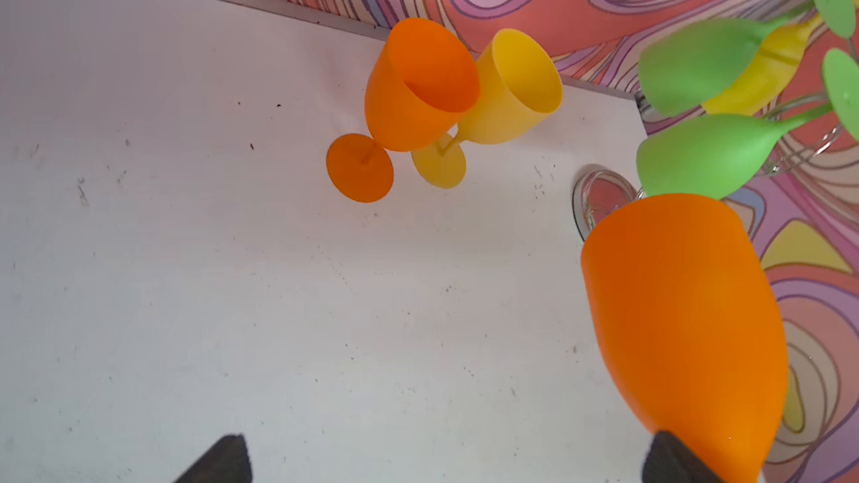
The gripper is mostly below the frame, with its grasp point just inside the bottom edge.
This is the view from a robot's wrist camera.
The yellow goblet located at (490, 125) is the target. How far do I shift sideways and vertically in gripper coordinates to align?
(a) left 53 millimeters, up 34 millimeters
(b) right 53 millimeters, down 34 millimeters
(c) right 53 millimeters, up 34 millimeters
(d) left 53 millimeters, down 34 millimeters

(b)

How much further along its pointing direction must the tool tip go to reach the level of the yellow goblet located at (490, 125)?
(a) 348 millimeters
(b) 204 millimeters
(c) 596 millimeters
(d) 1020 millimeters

(a)

